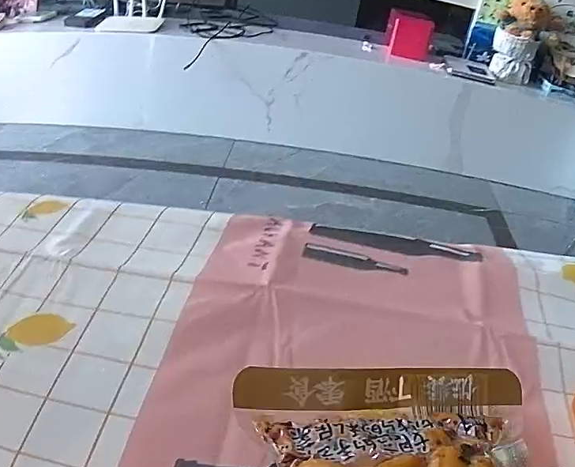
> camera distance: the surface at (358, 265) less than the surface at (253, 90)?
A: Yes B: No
A
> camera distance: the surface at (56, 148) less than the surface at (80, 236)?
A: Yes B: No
B
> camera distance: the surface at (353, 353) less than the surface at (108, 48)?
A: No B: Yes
B
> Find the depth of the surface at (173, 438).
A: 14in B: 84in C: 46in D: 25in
A
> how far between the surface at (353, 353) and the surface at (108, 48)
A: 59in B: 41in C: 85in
A
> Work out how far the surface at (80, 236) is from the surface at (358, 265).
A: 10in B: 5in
A
